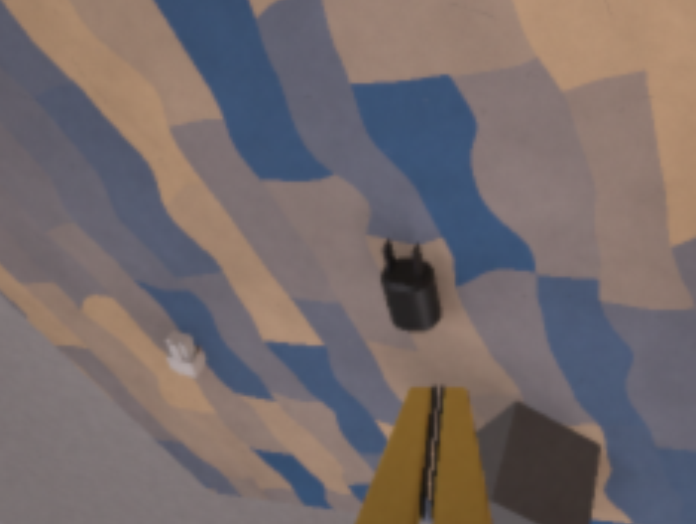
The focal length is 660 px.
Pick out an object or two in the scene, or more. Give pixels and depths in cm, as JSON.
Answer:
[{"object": "block", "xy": [536, 486], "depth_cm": 32.0}, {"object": "charger", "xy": [411, 290], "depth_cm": 27.7}, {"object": "plug", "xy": [185, 355], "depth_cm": 42.2}]

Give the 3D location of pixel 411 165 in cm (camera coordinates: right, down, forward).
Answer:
(2.5, -3.7, 24.9)

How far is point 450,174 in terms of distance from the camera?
0.244m

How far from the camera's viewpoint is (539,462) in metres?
0.327

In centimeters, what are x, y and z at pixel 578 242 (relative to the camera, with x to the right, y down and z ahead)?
(8.9, -0.7, 24.3)

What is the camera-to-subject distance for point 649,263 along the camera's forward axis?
0.772 feet

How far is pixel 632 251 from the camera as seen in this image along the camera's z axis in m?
0.235

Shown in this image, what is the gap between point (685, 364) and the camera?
0.883 feet

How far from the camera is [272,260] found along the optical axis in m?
0.333

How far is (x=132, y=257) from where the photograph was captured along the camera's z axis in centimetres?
38.2

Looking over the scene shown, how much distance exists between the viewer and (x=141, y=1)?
245 millimetres
